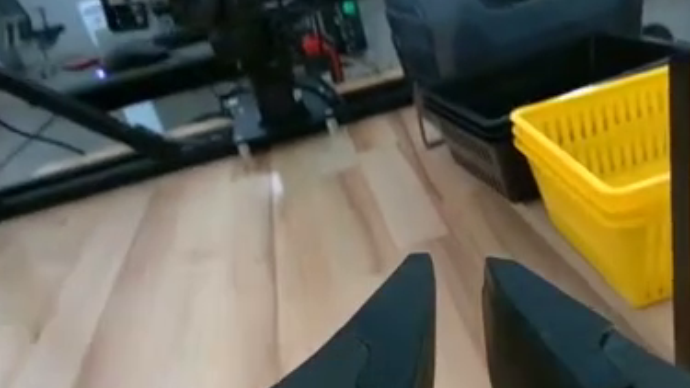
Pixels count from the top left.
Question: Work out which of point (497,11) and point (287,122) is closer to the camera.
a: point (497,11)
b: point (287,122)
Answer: a

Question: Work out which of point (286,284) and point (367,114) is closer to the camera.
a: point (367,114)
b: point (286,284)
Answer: b

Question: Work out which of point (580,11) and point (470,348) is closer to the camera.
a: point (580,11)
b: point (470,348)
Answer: b

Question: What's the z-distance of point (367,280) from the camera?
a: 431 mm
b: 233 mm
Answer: a

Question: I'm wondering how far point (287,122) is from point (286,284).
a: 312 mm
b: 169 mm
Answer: a

